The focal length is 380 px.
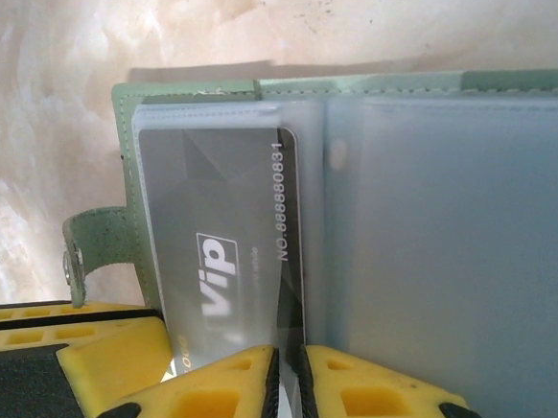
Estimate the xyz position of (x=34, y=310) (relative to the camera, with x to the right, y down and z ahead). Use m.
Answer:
(-0.085, 0.035, 0.131)

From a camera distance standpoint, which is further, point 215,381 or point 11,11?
point 11,11

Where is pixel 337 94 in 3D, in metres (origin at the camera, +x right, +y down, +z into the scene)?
(0.012, -0.024, 0.081)

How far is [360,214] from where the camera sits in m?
0.076

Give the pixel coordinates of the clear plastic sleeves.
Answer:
(461, 246)

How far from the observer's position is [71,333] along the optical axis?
0.111 meters

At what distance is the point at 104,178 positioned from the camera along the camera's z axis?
147 mm

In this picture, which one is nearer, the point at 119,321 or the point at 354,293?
the point at 354,293

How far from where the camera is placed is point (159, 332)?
0.121 meters

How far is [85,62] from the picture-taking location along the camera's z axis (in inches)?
5.44

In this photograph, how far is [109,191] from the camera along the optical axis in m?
0.147

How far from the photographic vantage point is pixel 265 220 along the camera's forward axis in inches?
3.41

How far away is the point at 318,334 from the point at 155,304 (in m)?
0.070

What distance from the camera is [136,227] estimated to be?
0.438ft

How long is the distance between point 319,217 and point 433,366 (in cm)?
3.8

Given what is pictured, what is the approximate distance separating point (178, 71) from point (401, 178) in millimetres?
73

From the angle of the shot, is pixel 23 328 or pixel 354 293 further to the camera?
pixel 23 328
